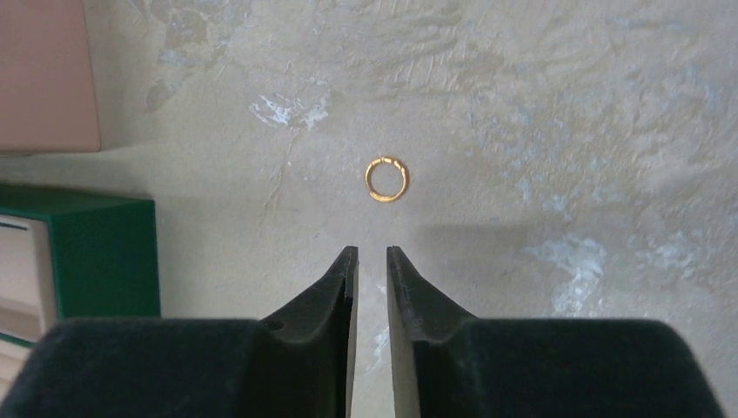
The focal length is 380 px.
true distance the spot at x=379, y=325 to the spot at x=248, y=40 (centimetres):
16
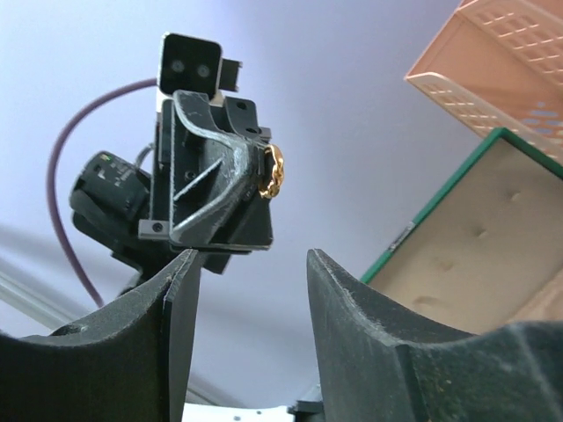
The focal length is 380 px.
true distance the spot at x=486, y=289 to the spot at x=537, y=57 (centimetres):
24
